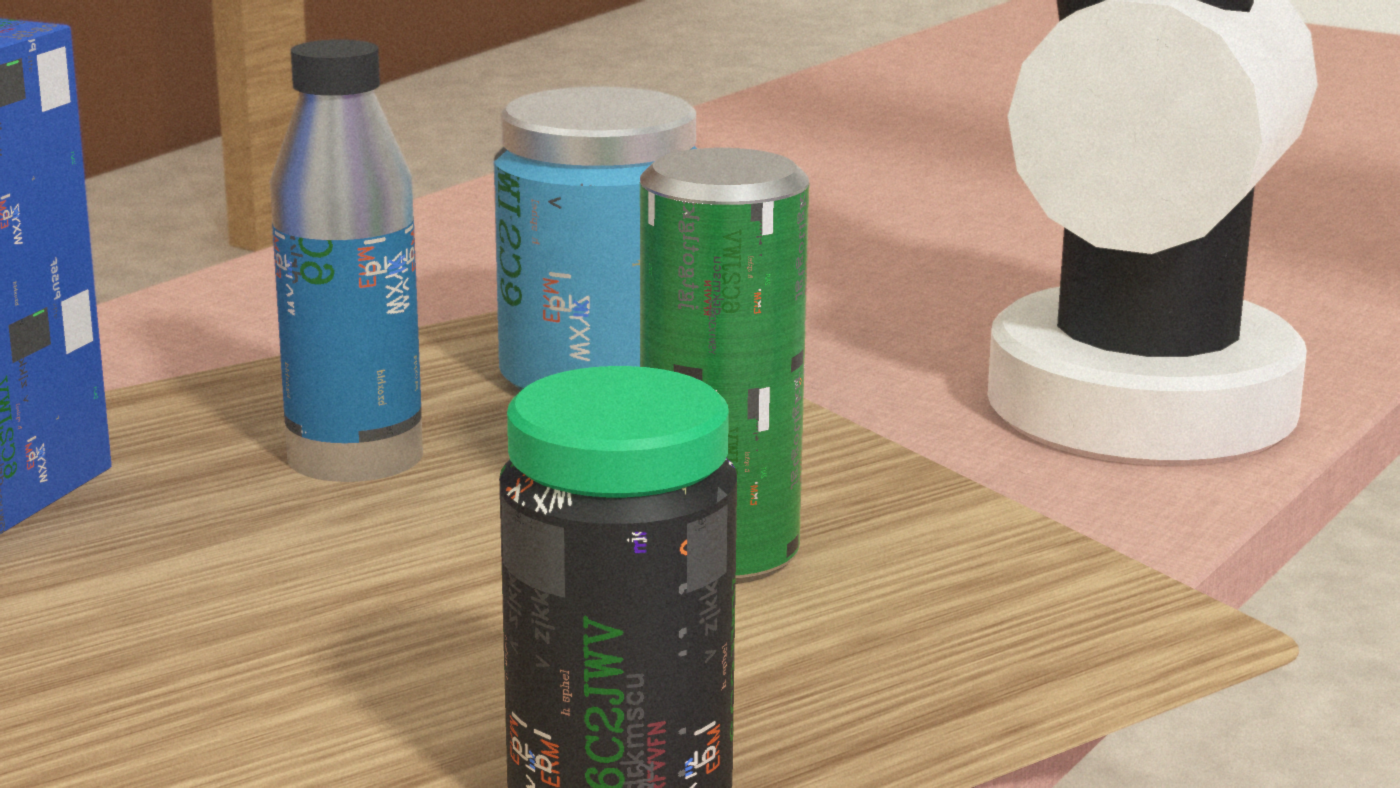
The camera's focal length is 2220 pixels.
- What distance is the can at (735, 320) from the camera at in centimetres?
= 68.4
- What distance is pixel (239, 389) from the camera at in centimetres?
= 88.3
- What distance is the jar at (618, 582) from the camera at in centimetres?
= 54.0
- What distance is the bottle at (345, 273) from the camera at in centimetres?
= 76.9
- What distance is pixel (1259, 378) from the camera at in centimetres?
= 81.3
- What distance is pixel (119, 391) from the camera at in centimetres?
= 88.0
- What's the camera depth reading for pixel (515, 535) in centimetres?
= 55.0
